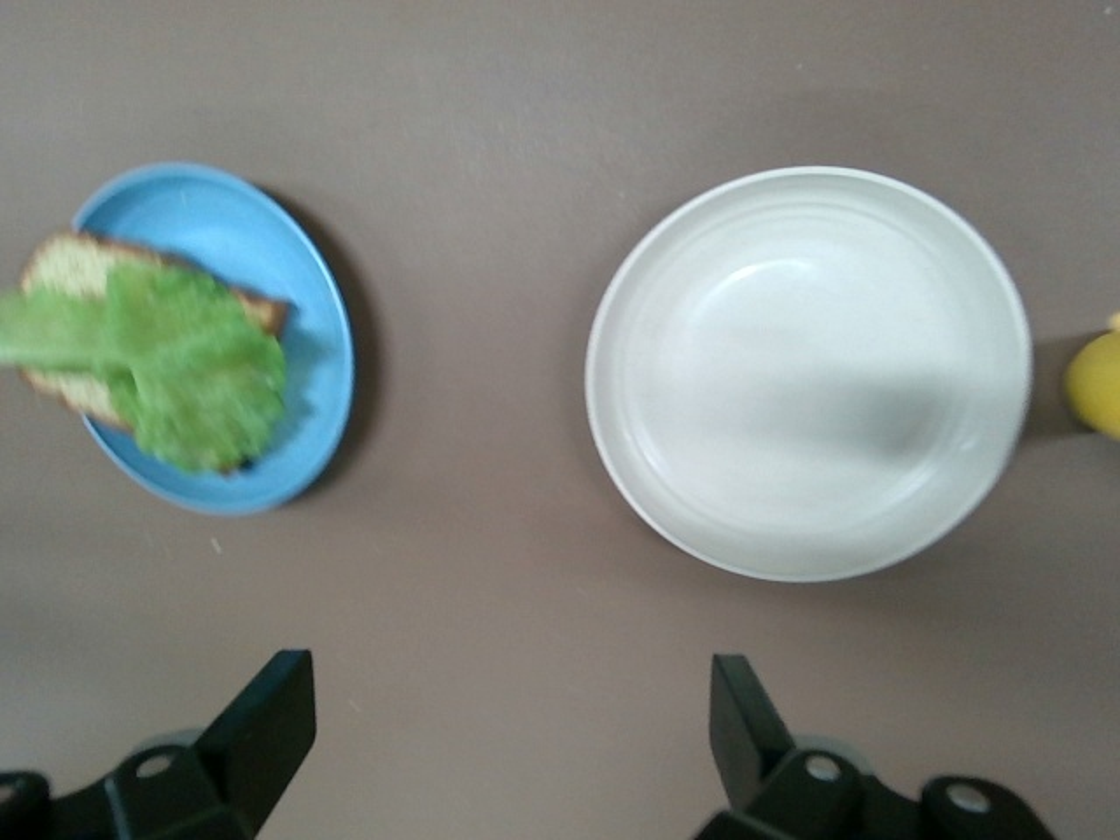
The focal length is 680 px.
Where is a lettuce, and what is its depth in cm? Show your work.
Location: (193, 371)
Edges: (61, 292), (275, 424)
Apparent size = √((275 - 61)² + (424 - 292)²) = 251 px
Physical size ≈ 13.7 cm
Depth = focal length × physical size / apparent size = 680 × 13.7 / 251 = 37.1 cm
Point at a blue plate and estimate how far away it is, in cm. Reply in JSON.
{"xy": [193, 210], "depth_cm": 38.4}
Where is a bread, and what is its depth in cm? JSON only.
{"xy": [72, 263], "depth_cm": 37.3}
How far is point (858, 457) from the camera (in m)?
0.339
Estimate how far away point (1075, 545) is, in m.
0.332
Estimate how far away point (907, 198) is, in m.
0.290
